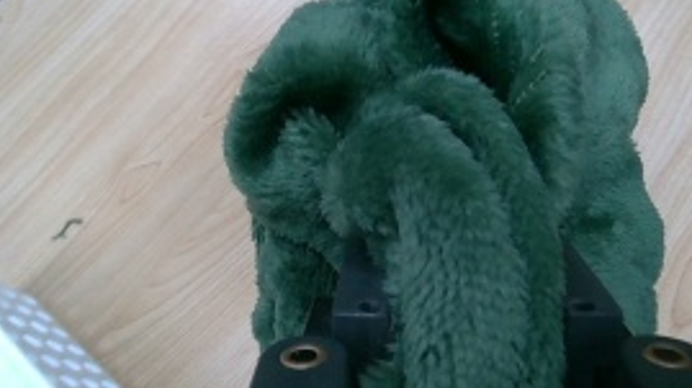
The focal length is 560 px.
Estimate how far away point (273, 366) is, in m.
0.07
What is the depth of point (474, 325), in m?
0.07
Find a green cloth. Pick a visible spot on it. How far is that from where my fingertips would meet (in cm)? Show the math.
Where the fingertips would meet: pixel (444, 273), depth ≈ 11.4 cm
Green cloth: pixel (436, 111), depth ≈ 8.4 cm
Forward = object depth - fingertip depth = 8.4 - 11.4 = -3.0 cm
Right of the fingertips ≈ -0.4 cm
Down from the fingertips ≈ -2.6 cm
Distance = √(forward² + right² + down²) = √((-3.0)² + (-0.4)² + (-2.6)²) = 4.0 cm
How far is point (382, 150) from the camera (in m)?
0.08
